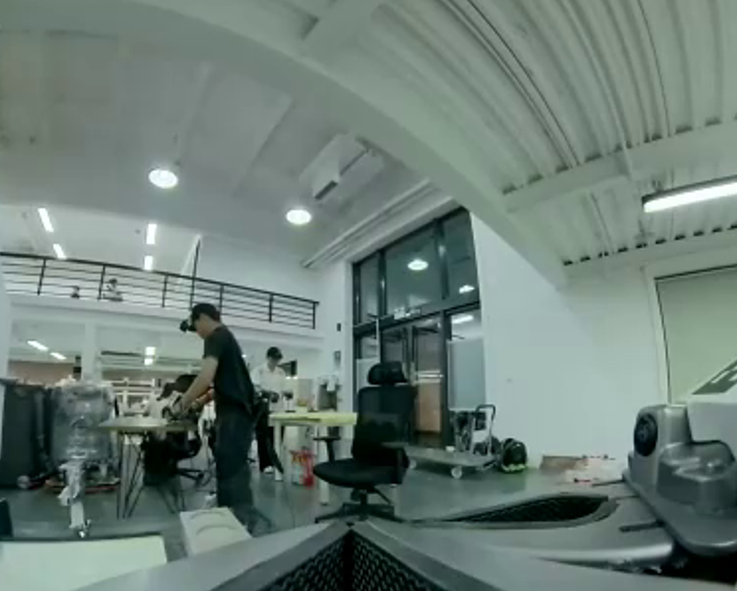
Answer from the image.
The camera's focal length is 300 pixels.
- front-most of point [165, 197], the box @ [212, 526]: The box @ [212, 526].
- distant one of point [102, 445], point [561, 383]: Point [561, 383].
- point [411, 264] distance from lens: 6.03 metres.
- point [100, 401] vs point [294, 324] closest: Point [100, 401].
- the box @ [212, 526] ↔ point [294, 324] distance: 6.46 metres.
